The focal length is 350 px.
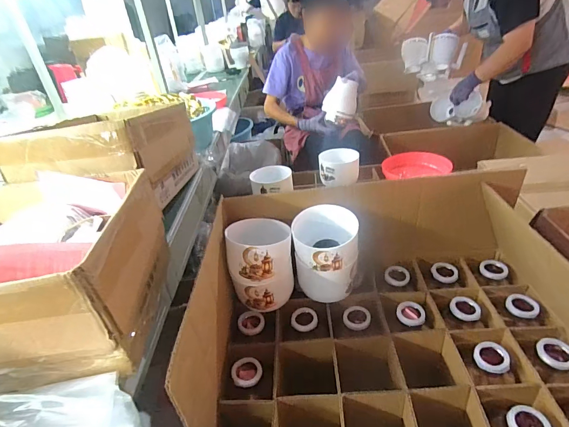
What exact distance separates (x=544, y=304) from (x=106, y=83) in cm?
189.8

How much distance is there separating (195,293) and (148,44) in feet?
4.571

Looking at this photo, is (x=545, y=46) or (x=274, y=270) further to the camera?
(x=545, y=46)

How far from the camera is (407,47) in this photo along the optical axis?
172.9 centimetres

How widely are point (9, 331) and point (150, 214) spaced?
10.09 inches

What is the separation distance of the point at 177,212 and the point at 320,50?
1.001 m

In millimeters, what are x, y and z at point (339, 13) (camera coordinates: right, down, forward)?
(226, -815, 1415)

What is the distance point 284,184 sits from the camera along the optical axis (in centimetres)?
105.8

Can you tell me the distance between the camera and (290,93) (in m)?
1.502

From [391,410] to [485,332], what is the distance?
260mm

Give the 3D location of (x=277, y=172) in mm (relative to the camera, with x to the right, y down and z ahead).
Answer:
(-21, -126, 1058)

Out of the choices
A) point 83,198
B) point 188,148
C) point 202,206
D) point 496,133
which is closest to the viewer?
point 83,198

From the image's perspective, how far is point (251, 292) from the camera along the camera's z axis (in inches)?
27.04

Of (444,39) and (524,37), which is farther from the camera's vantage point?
(444,39)

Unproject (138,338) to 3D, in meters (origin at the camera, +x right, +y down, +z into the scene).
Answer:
(-0.212, 0.181, 0.502)

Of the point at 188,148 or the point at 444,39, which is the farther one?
the point at 444,39

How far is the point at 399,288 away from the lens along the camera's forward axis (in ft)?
2.660

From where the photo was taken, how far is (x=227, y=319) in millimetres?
701

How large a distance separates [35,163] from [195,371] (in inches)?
19.69

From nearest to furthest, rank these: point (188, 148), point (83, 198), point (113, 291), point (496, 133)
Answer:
point (113, 291), point (83, 198), point (188, 148), point (496, 133)

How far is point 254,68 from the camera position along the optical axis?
100.42 inches

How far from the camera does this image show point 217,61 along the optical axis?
2200 millimetres

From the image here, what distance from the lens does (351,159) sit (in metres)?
1.139
